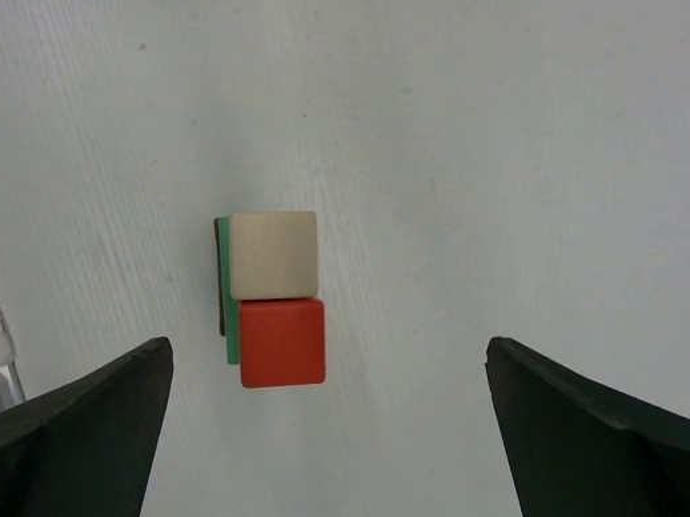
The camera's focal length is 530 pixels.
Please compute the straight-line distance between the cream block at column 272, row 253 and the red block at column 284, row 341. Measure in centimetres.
about 3.0 cm
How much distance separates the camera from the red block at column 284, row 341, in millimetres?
about 166 mm
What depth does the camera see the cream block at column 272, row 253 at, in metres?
about 0.176 m
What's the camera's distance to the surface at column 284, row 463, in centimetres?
about 33.2 cm
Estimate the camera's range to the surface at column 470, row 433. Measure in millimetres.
about 360 mm
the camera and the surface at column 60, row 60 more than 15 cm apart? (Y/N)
Y
